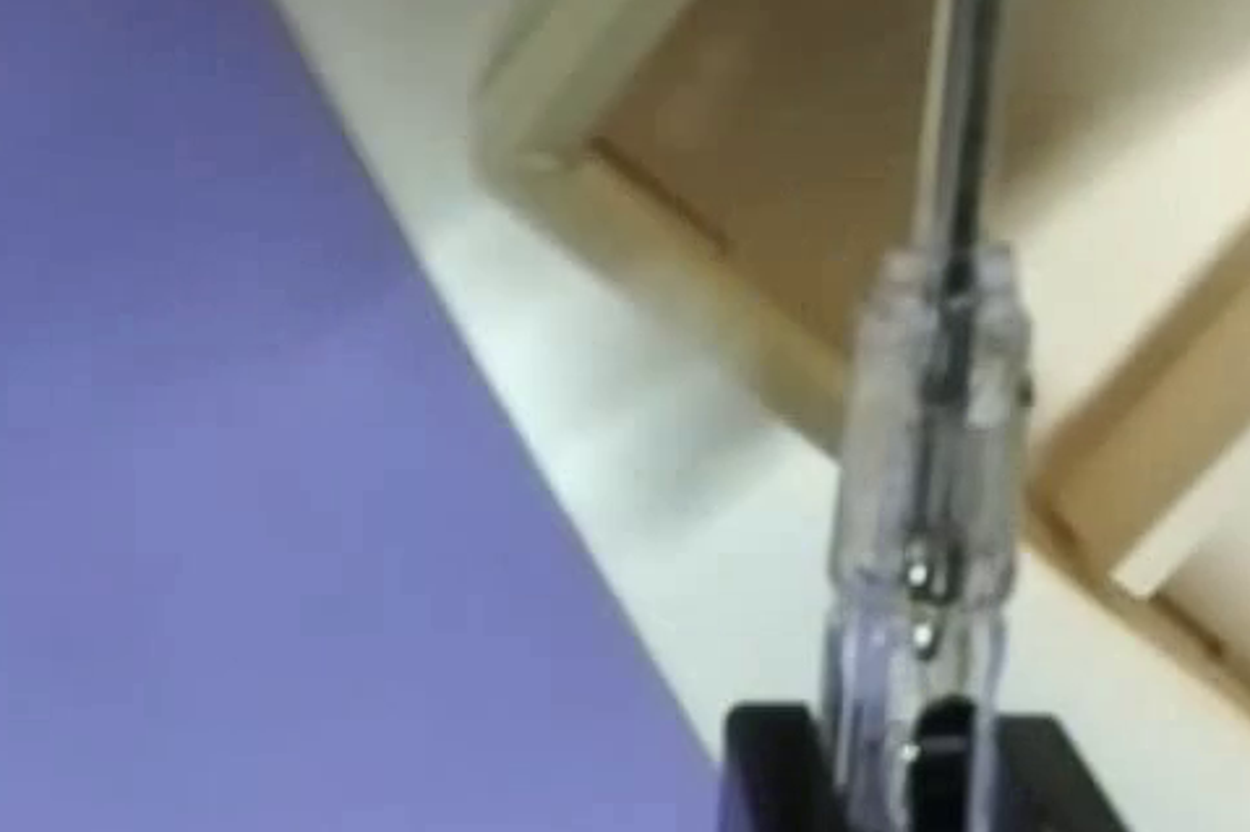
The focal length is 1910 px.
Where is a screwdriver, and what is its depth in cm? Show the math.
Pixel: (927, 515)
Endpoints: (855, 345), (1027, 359)
Apparent size = sqrt((1027 - 855)^2 + (359 - 345)^2) = 173 px
True size: about 1.5 cm
Distance from the camera = focal length * true size / apparent size = 1910 * 1.5 / 173 = 16.6 cm
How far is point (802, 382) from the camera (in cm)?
20.7
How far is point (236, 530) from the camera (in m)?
0.229
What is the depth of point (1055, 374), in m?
0.230
